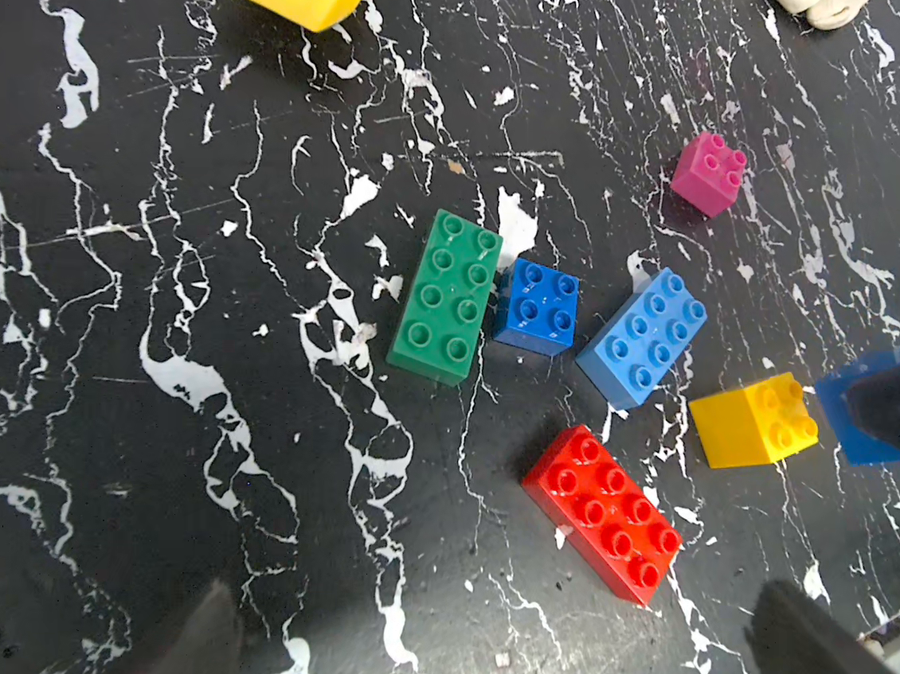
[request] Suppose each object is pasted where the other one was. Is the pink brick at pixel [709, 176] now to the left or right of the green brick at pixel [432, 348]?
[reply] left
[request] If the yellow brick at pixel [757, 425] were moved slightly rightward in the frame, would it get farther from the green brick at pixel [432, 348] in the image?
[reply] yes
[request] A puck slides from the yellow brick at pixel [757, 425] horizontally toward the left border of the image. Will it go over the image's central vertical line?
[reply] yes
